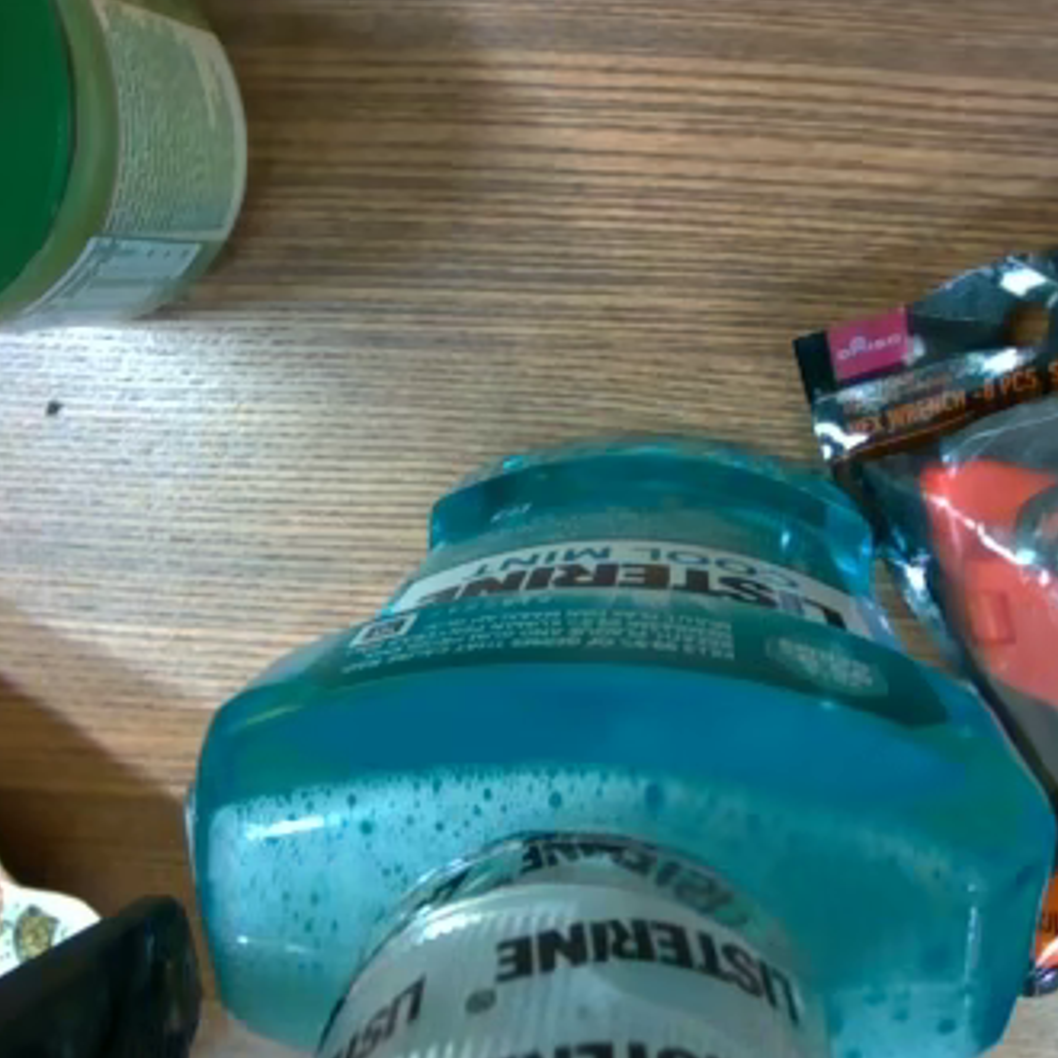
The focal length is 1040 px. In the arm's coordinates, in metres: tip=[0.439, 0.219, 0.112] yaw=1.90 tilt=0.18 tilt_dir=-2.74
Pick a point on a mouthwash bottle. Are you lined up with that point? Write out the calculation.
Mouthwash bottle: pixel (633, 684)
Where the gripper would land: (657, 590)
Error right in the picture ≈ -0.001 m
Error up in the picture ≈ 0.027 m (measured parallel to the ground, though from here the point appears below the landing spot)
Picture right, in the arm's axes = (cos(yaw), sin(yaw)) = (cos(1.90), sin(1.90)) = (-0.323, 0.946)
Picture up, in the arm's axes = (-sin(yaw), cos(yaw)) = (-0.946, -0.323)
Move = error right × picture right + error up × picture up = -0.001 × (-0.323, 0.946) + 0.027 × (-0.946, -0.323) = (-0.025, -0.010) m
Target = tip + move = (0.439, 0.219) + (-0.025, -0.010) = (0.414, 0.209) m
Distance to move = √((-0.025)² + (-0.010)²) = 0.027 m
Lined up (within 0.02 m)? 0.027 ≥ 0.02, so no
